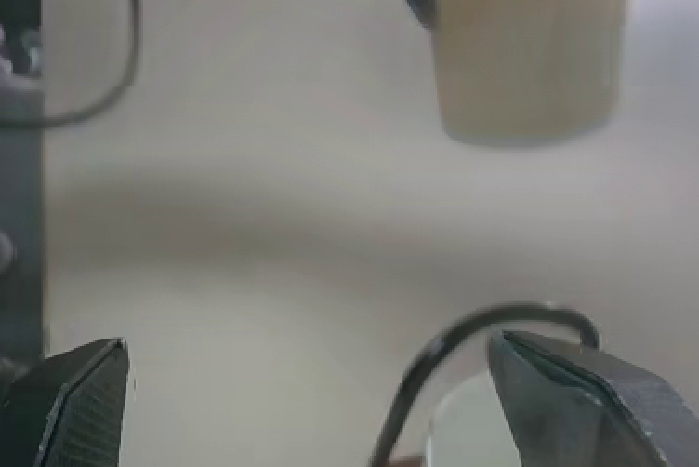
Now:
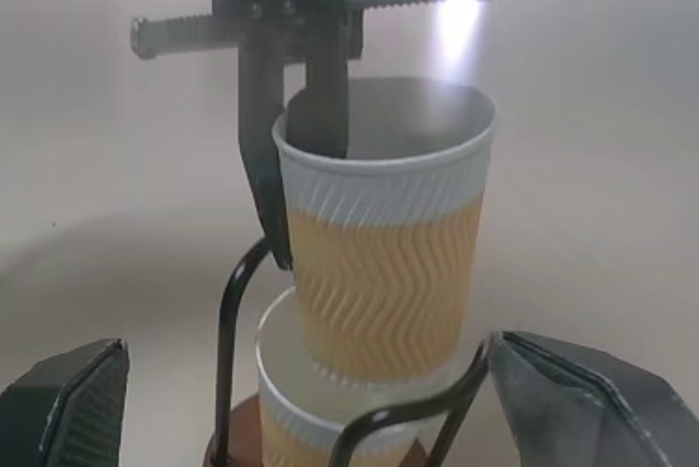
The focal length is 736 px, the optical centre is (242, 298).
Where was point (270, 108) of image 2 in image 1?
moved
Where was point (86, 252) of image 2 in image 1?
[270, 269]
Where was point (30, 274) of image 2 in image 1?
[211, 280]
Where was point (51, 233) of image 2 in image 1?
[240, 243]
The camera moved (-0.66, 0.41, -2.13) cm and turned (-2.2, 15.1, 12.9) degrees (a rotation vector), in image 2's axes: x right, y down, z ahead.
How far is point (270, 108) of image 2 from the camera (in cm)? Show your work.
In image 1: it moved, so can't triangulate
Depth by eye ~ 23.2 cm
